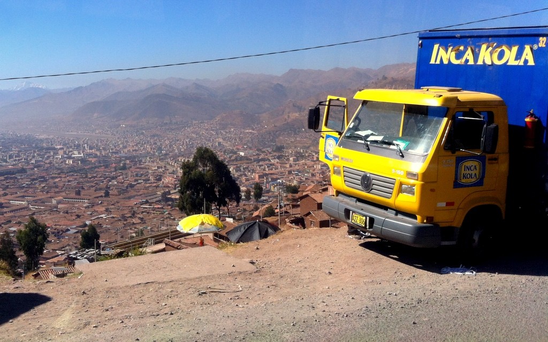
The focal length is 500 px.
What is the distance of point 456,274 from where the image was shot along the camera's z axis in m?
6.40

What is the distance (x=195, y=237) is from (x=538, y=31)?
11840 millimetres

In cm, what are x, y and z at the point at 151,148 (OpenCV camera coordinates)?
(-1716, -318, 7044)

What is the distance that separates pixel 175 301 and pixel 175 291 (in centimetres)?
39

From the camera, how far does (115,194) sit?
4216cm

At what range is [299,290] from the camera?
6000mm

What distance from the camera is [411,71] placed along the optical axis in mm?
22922

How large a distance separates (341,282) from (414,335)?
1904 millimetres

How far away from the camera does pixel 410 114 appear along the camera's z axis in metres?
6.59

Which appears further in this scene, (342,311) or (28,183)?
(28,183)

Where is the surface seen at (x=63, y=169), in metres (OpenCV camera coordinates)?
(-22.86, -0.20, 54.72)

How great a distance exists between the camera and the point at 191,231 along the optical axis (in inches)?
512

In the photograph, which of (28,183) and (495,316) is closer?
(495,316)

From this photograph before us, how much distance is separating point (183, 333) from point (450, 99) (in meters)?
4.17

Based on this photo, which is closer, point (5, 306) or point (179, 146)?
point (5, 306)

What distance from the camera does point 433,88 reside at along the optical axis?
7148 mm

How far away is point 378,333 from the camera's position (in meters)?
4.50

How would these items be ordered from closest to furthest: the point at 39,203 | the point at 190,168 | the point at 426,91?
1. the point at 426,91
2. the point at 190,168
3. the point at 39,203

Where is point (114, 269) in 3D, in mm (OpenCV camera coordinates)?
(-2213, 1368, 6984)

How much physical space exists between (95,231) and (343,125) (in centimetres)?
2063

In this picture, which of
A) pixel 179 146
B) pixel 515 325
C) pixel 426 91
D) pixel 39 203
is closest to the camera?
pixel 515 325

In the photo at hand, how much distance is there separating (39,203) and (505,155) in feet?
123

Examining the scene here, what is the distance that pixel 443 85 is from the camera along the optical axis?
786 cm
